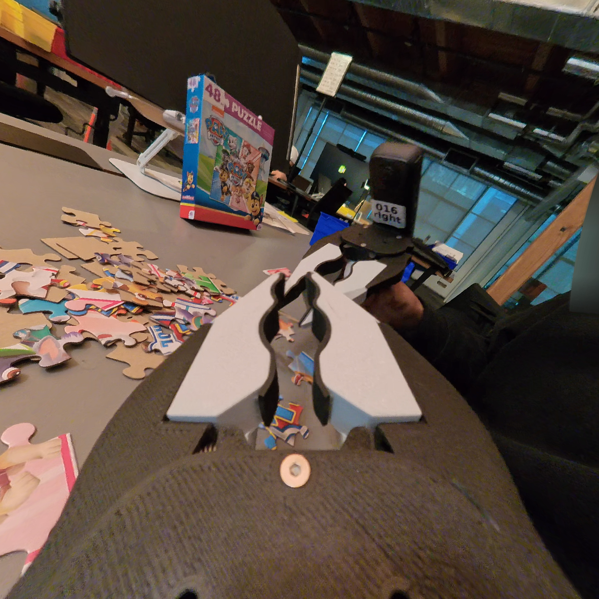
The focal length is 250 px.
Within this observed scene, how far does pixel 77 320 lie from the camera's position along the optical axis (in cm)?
17.6

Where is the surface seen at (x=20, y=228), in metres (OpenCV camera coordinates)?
(-0.254, -0.065, 0.229)

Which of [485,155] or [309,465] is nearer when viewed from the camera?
[309,465]

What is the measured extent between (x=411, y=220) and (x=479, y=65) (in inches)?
191.87

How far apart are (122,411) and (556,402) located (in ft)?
1.076

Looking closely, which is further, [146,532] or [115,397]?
[115,397]

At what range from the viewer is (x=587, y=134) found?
10.177ft

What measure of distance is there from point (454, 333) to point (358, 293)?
24.2 centimetres

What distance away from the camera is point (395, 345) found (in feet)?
0.281

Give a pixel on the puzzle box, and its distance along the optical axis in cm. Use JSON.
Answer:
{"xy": [226, 155], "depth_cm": 45.0}

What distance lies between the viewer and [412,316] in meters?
0.354

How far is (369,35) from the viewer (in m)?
3.900

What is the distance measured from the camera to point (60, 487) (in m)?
0.110

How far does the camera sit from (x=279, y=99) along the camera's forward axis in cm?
59.9

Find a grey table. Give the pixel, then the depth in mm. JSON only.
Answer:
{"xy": [201, 246], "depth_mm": 387}

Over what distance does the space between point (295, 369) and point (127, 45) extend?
0.489 metres

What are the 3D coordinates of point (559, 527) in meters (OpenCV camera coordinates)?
(0.169, 0.148, 0.164)

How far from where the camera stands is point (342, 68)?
2.354 metres
